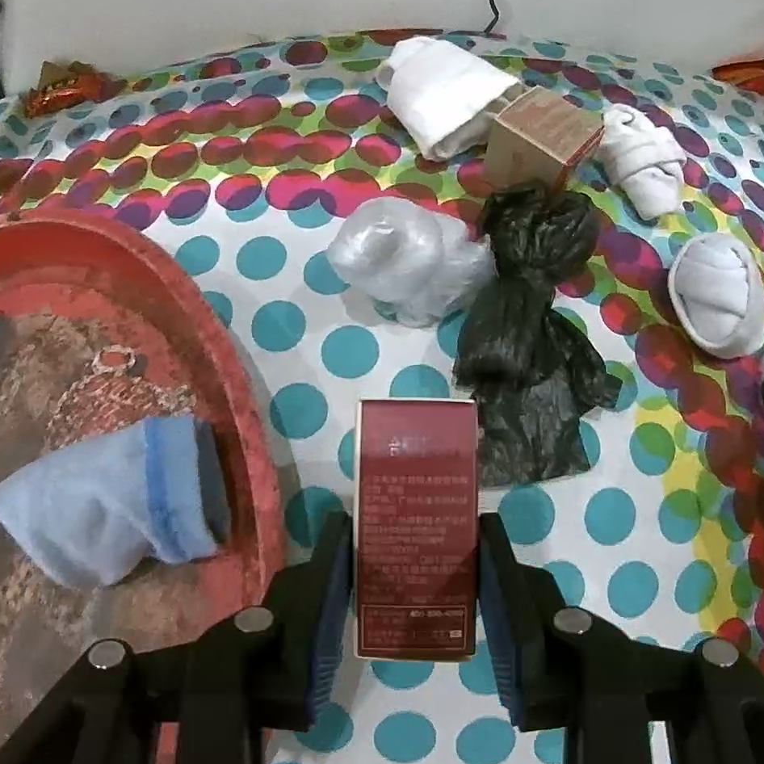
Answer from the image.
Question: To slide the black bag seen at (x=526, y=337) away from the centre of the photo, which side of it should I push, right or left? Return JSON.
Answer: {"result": "left"}

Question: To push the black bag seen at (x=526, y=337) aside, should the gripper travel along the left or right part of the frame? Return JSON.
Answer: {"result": "right"}

